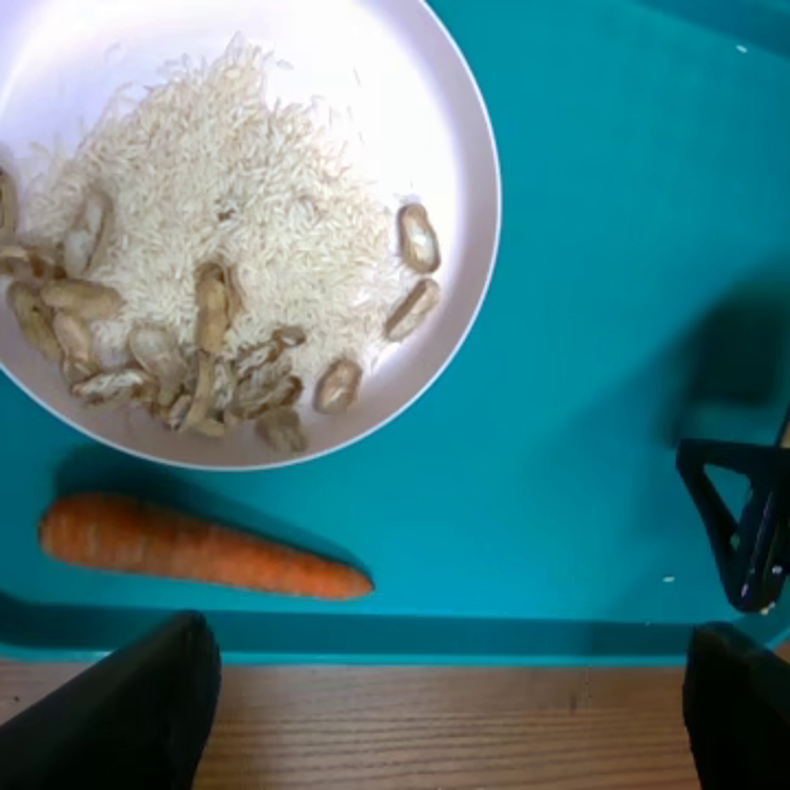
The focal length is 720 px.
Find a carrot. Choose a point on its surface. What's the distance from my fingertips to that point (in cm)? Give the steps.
Where the fingertips would meet: pixel (446, 649), depth ≈ 9.5 cm
Carrot: pixel (113, 534), depth ≈ 24.8 cm
Ahead = object depth - fingertip depth = 24.8 - 9.5 = 15.3 cm
Right of the fingertips ≈ -11.8 cm
Down from the fingertips ≈ 1.4 cm
Total distance = sqrt(ahead^2 + right^2 + down^2) = sqrt(15.3^2 + (-11.8)^2 + 1.4^2) = 19.4 cm
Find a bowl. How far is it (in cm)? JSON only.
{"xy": [36, 58], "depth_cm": 22.2}
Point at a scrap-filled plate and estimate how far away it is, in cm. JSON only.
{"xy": [255, 119], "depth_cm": 24.4}
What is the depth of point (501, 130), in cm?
27.8
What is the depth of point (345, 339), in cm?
27.3
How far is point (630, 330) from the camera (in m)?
0.318
